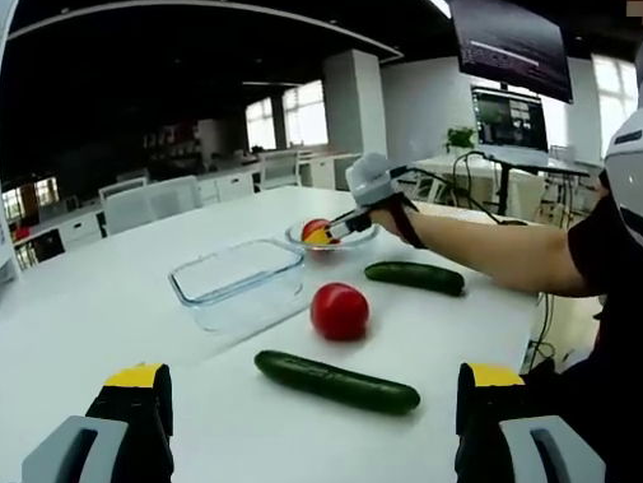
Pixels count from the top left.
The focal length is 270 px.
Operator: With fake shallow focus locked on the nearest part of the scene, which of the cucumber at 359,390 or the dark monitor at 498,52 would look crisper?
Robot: The cucumber.
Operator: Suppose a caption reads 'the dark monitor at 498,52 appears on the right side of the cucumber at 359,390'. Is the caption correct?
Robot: Yes.
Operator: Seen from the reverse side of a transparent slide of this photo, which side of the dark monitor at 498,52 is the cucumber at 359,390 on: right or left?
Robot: Right.
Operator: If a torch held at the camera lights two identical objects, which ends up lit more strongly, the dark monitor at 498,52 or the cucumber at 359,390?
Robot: The cucumber.
